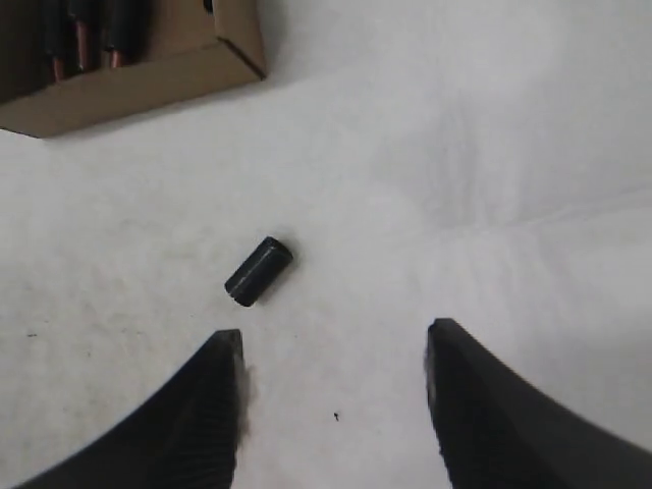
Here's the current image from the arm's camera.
lens-to-spot at pixel column 551, row 327 distance: 22.0cm
nearest pick (the spot at pixel column 90, row 106, the spot at pixel column 585, row 405): the spot at pixel column 585, row 405
depth to the spot at pixel column 495, row 381: 9.1cm
Distance (the spot at pixel column 585, row 405, the spot at pixel column 90, row 106): 26.9cm
the spot at pixel column 176, row 192 camera distance: 27.1cm
depth to the spot at pixel column 255, row 408: 24.8cm
the spot at pixel column 619, row 182 distance from lens: 22.0cm
